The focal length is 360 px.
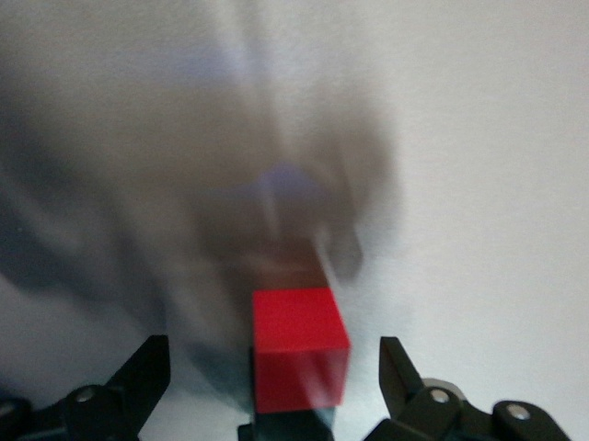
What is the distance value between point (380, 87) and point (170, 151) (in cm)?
7.0

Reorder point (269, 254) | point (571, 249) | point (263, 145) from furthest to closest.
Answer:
1. point (571, 249)
2. point (269, 254)
3. point (263, 145)

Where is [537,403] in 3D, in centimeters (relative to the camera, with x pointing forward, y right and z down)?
(24.1, 16.4, 12.3)

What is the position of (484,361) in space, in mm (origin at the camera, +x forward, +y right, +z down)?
(204, 108, 79)

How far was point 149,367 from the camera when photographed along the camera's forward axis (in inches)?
5.14

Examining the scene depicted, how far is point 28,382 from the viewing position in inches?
6.39

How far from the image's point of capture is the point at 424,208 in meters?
0.140

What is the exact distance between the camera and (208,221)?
0.427 feet

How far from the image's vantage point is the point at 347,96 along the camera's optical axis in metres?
0.112

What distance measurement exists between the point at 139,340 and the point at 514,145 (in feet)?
0.567

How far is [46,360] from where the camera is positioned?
0.156 meters

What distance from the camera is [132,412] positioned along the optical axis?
117 millimetres

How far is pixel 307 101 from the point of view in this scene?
11.1 centimetres

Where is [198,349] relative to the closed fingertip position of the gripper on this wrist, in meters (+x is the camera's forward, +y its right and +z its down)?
(0.002, -0.036, -0.004)

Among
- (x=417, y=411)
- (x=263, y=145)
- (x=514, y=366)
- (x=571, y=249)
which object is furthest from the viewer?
(x=514, y=366)

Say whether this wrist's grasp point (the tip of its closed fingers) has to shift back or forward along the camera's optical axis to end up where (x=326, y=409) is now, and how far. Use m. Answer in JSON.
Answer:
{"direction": "back", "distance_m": 0.024}

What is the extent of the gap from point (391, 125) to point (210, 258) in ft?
0.272

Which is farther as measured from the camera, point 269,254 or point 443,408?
point 269,254

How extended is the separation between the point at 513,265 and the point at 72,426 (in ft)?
0.582

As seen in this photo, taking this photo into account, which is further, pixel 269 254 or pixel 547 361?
pixel 547 361

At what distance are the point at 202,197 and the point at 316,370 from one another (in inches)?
2.89

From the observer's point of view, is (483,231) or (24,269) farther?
(483,231)

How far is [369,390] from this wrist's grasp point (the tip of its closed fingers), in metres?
0.074

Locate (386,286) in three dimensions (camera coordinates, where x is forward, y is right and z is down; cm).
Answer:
(16.1, 4.1, 2.8)

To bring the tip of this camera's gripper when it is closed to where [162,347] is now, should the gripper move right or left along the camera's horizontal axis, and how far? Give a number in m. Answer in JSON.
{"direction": "left", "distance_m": 0.044}

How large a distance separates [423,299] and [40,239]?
0.161 meters

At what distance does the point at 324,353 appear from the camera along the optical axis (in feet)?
0.403
